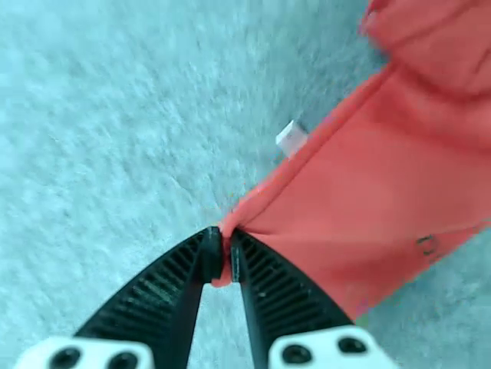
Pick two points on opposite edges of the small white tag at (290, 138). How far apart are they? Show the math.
Real size ≈ 1.6 cm
Endpoints: (281, 148), (301, 128)
Apparent size = √((301 − 281)² + (148 − 128)²) = 28 px
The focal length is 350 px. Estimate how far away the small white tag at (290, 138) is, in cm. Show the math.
Depth = focal length × real size ÷ apparent size = 350 × 1.6 ÷ 28 = 20.0 cm
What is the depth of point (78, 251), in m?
0.231
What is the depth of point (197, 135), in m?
0.208
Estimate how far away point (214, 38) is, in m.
0.193
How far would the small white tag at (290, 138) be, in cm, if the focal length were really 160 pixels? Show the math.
Depth = focal length × real size ÷ apparent size = 160 × 1.6 ÷ 28 = 9.1 cm
